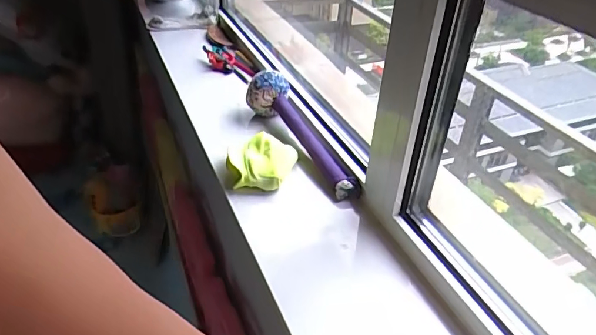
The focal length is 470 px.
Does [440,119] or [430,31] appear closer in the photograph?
[430,31]

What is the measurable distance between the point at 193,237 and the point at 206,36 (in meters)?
0.682

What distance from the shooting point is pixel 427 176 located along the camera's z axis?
61.9 centimetres

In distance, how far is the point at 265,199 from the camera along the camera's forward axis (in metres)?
0.710

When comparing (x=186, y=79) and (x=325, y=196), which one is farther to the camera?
(x=186, y=79)

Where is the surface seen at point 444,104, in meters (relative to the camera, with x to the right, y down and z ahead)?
(0.176, -0.075, 0.562)

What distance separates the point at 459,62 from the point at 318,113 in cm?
34.8

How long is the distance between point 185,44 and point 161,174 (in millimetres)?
676

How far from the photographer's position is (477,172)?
5.399 ft

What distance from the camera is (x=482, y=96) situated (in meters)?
1.404

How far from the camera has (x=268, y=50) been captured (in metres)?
1.048

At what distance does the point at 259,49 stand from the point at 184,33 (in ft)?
0.654

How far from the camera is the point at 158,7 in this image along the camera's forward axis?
4.551 feet

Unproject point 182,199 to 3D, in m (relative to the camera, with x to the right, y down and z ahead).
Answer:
(-0.374, 0.104, 1.520)

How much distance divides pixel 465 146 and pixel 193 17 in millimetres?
953

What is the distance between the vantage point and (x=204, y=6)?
125.8 centimetres

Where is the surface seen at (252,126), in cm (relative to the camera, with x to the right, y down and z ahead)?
(-8.4, -7.7, 87.0)

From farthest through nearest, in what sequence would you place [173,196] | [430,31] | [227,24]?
[173,196] > [227,24] > [430,31]

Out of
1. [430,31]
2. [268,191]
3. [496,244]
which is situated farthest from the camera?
[496,244]

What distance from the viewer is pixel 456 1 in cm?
47.3

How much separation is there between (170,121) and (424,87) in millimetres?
1134

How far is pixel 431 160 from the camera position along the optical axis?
0.609 m

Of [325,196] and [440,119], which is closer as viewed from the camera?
[440,119]
